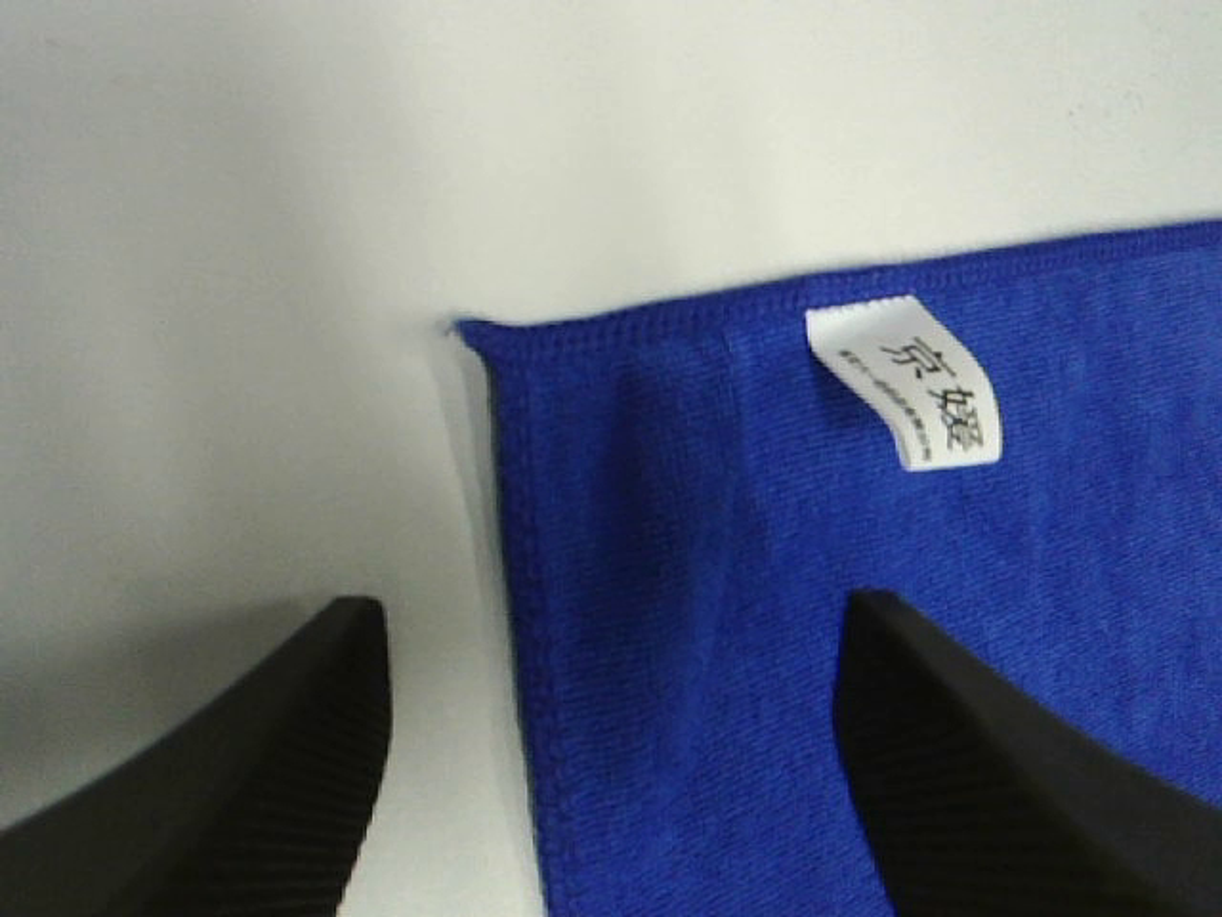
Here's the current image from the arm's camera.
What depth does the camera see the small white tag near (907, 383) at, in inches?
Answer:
The camera sees the small white tag near (907, 383) at a depth of 6 inches.
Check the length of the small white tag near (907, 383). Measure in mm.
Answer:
Physically, the small white tag near (907, 383) is about 33 millimetres in length.
